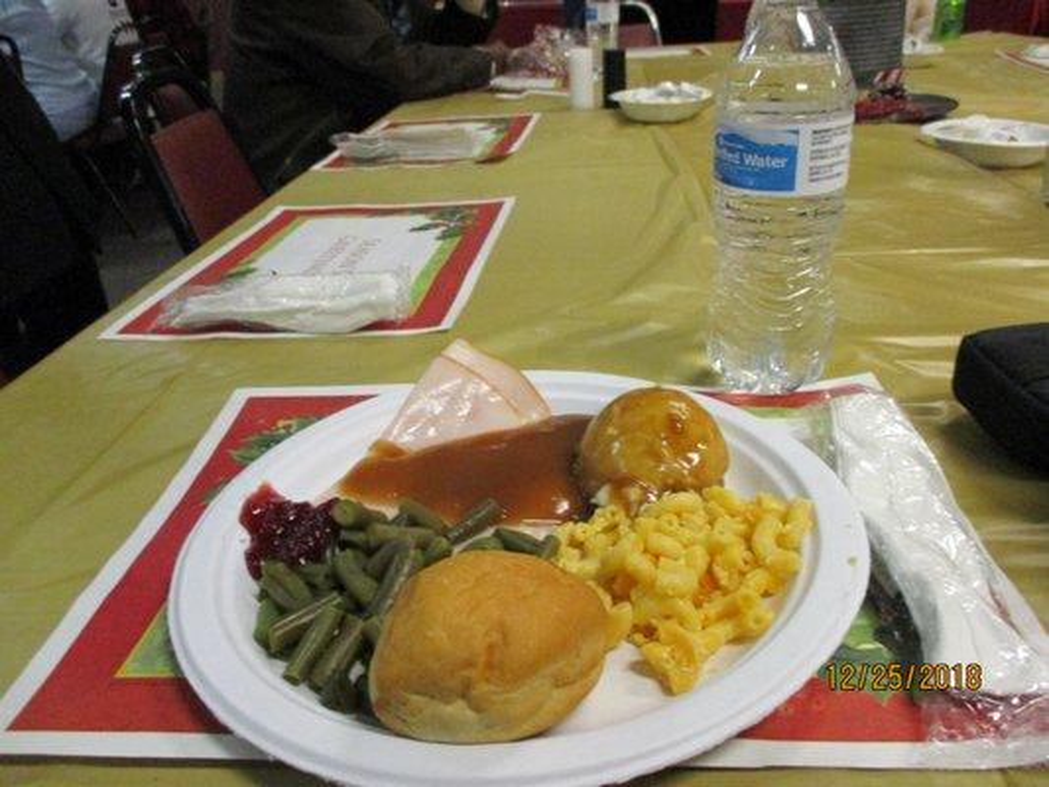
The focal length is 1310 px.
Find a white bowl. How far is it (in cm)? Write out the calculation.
Location: (990, 140)
Endpoints: (922, 132), (1048, 148)
Apparent size = √((1048 - 922)² + (148 - 132)²) = 127 px
True size ≈ 11.2 cm
Distance = focal length × true size / apparent size = 1310 × 11.2 / 127 = 115.5 cm
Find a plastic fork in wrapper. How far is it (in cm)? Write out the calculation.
Location: (939, 587)
Endpoints: (849, 394), (1022, 764)
Apparent size = √((1022 - 849)² + (764 - 394)²) = 408 px
True size ≈ 16.4 cm
Distance = focal length × true size / apparent size = 1310 × 16.4 / 408 = 52.7 cm
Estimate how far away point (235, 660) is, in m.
0.502
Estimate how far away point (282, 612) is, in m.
0.539
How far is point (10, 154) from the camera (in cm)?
121.6
